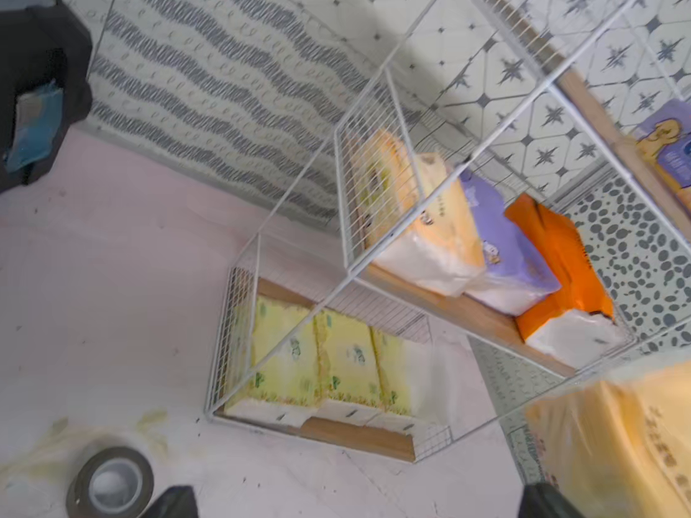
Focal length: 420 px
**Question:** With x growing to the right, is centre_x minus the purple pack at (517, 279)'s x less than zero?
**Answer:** yes

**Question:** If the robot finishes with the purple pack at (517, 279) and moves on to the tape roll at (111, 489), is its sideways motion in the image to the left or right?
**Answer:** left

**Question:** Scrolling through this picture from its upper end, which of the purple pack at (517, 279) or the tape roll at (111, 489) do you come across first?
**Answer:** the purple pack

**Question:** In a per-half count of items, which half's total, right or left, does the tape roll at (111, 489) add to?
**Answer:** left

